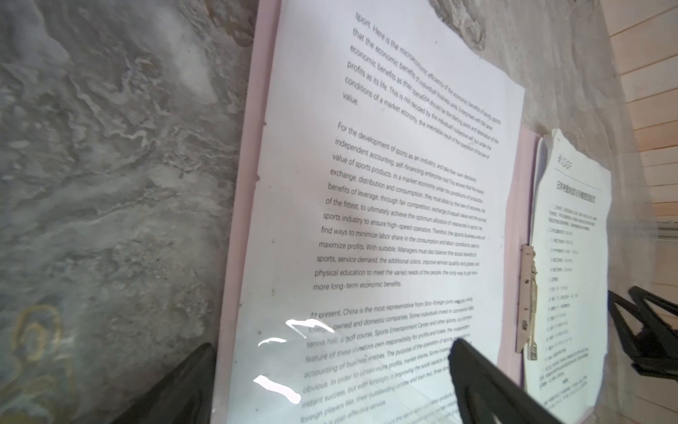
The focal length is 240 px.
What distance is the spot at column 610, row 379 from the camera at, in centimeters? Number only.
37.3
For the log: distance between the spot at column 378, row 173 and the spot at column 387, row 85, in centimeters? Number only.
4.6
Am I right that the spot at column 105, row 158 is closer to the camera than the spot at column 569, row 100, or not? Yes or no?
yes
Please compute the straight-line distance between the spot at column 236, row 60 and the spot at column 160, row 373. [centimeters] Number only.
12.0
What's the z-distance of the spot at column 387, row 85 from the camera, in centimeters? Number only.
13.2
depth from camera for the spot at column 160, row 373
[centimeters] Number only.
8.9
